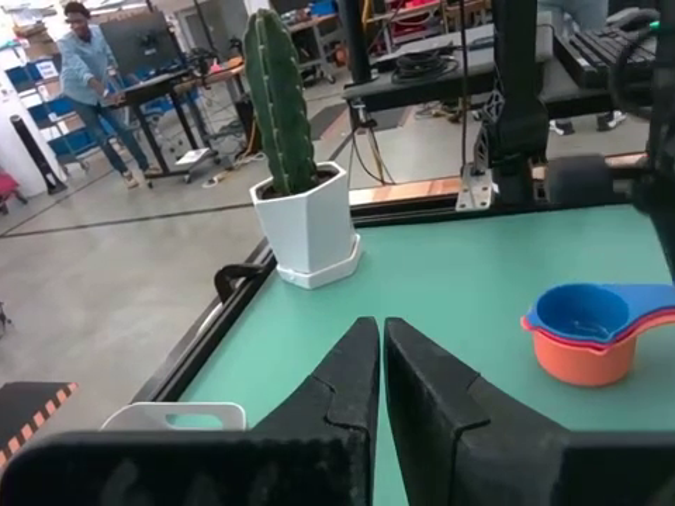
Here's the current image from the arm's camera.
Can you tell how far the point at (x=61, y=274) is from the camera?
About 3.36 m
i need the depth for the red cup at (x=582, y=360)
About 0.37 m
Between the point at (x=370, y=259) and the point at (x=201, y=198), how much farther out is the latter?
About 3.27 m
